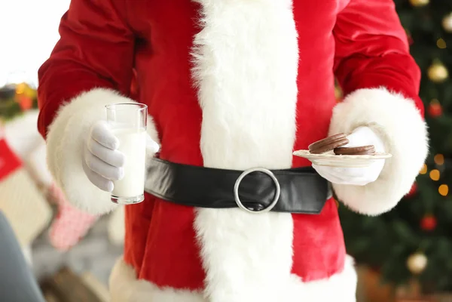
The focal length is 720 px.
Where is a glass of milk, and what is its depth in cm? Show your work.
Pixel: (131, 148)
Edges: (128, 103), (131, 203)
Size in the image = sqrt((131 - 128)^2 + (203 - 103)^2) = 100 px
Physical size ≈ 14.8 cm
Distance = focal length * physical size / size in the image = 720 * 14.8 / 100 = 106.6 cm
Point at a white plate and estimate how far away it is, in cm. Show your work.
Pixel: (341, 159)
Edges: (294, 155), (389, 157)
Size in the image = sqrt((389 - 294)^2 + (157 - 155)^2) = 95 px
Physical size ≈ 13.7 cm
Distance = focal length * physical size / size in the image = 720 * 13.7 / 95 = 103.8 cm
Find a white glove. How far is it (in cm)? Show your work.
Pixel: (106, 156)
Edges: (93, 183), (115, 137)
Size in the image = sqrt((115 - 93)^2 + (183 - 137)^2) = 51 px
Physical size ≈ 7.6 cm
Distance = focal length * physical size / size in the image = 720 * 7.6 / 51 = 107.3 cm
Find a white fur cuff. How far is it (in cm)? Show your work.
Pixel: (395, 140)
Edges: (382, 87), (383, 211)
Size in the image = sqrt((383 - 382)^2 + (211 - 87)^2) = 124 px
Physical size ≈ 20.0 cm
Distance = focal length * physical size / size in the image = 720 * 20.0 / 124 = 116.1 cm
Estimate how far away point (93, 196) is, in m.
1.168
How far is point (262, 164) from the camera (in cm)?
111.9
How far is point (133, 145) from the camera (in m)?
1.071
